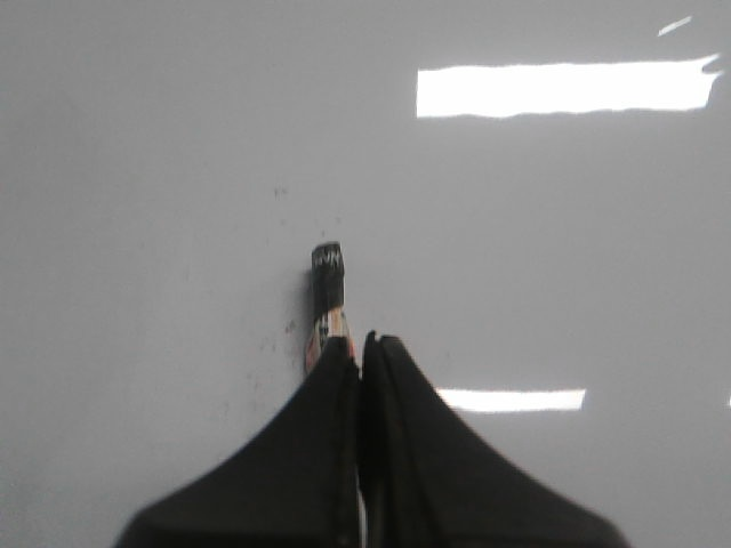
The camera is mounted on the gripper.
Measured from the camera, point (533, 317) is 363 mm away.
Looking through the camera, point (597, 178) is about 392 mm away.
From where the picture was taken, point (375, 313) is about 363 mm away.
Point (91, 225) has a depth from the camera of 378 mm.
